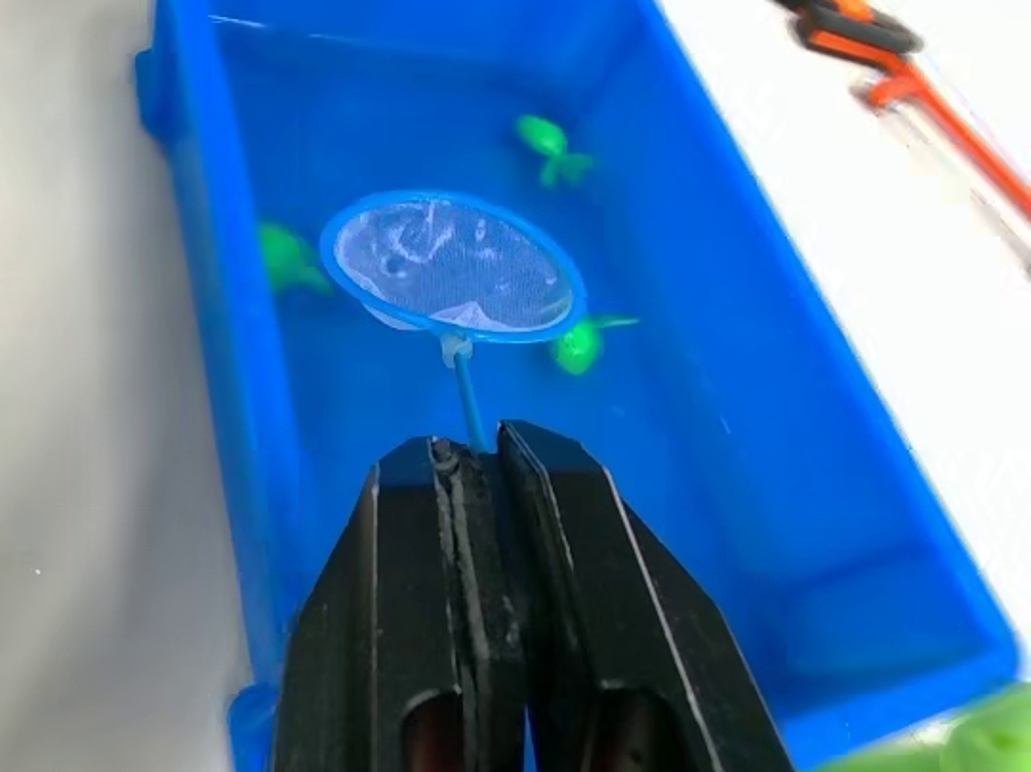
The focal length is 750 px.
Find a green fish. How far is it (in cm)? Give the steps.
Location: (542, 134)
Edges: (516, 124), (579, 183)
Apparent span = √((579 − 516)² + (183 − 124)²) = 86 px
True span ≈ 3.4 cm
Distance = focal length × true span ÷ apparent span = 750 × 3.4 ÷ 86 = 29.7 cm
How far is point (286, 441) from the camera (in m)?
0.162
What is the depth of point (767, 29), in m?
0.516
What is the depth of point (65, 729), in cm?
16.9
